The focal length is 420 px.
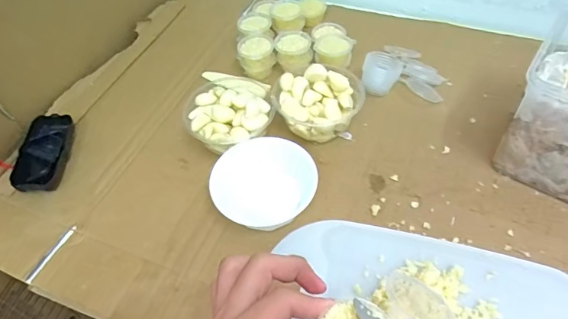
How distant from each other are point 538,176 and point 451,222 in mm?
108

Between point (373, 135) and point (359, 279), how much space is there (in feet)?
0.640

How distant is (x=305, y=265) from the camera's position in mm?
286

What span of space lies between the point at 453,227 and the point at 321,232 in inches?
5.49

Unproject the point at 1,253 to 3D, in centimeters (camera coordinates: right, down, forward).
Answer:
(-30.5, 10.2, 45.8)

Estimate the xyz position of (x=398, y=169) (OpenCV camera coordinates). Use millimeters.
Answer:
(134, 12, 498)

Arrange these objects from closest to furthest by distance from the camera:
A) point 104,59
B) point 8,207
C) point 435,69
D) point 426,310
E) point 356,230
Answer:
point 426,310 < point 356,230 < point 8,207 < point 435,69 < point 104,59

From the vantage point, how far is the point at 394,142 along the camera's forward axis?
52.6 cm

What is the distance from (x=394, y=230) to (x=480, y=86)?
10.03 inches

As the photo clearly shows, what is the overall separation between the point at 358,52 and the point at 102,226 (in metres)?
0.413

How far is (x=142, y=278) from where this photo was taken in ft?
1.420

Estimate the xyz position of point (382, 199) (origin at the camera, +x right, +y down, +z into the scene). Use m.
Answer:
(0.111, 0.045, 0.475)

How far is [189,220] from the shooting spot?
47.8 cm

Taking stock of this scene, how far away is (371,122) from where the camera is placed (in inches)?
21.55

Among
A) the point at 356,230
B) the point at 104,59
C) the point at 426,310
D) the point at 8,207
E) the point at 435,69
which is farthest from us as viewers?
the point at 104,59

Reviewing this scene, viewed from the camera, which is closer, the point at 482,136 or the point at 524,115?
the point at 524,115

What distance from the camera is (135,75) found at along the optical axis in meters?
0.637

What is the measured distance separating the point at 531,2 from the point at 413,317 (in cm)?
48.6

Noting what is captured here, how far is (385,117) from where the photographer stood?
0.551m

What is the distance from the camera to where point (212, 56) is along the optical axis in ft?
2.177

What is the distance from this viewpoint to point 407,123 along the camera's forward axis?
1.778ft

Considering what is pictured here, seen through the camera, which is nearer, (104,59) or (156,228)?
(156,228)

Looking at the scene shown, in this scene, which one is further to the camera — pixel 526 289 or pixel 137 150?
pixel 137 150
